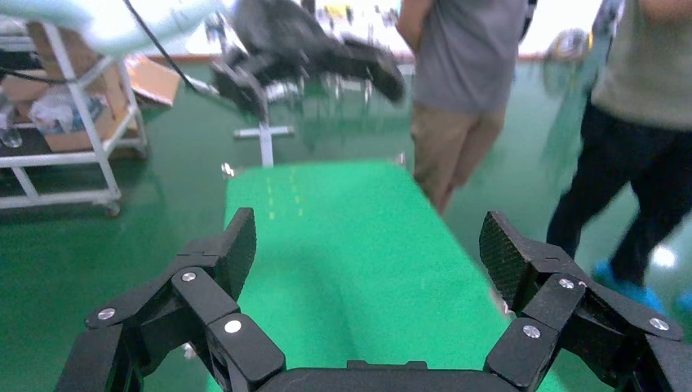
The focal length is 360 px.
**I'm wondering how far the surface at (x=611, y=144) is from the surface at (x=608, y=137).
a. 0.5 centimetres
b. 2.5 centimetres
c. 1.2 centimetres**
b

**From the camera's point of view, is the surface at (x=636, y=144) more than 200 centimetres away?
a. Yes
b. No**
b

**camera to the surface at (x=556, y=264) distance pls
a. 7.2 centimetres
b. 11.3 centimetres**
b

**Is the surface at (x=543, y=319) out past 4 centimetres from the camera?
a. No
b. Yes**
b

**How much further away from here is the surface at (x=608, y=137) than the surface at (x=583, y=344)?
a. 884.4 centimetres
b. 100.2 centimetres
c. 427.9 centimetres
d. 207.0 centimetres**
b

**Checking: how far is the surface at (x=634, y=49) from my camera right now?
a. 95.8 centimetres
b. 146.0 centimetres**
a

**How far into the scene is the surface at (x=611, y=144), counting from the camera?
a. 109.9 centimetres
b. 205.9 centimetres
c. 58.6 centimetres**
a

**Could you tell me how far apart the surface at (x=556, y=264) and the surface at (x=636, y=144) really are?
a. 84.7 centimetres
b. 125.4 centimetres
c. 57.2 centimetres**
b

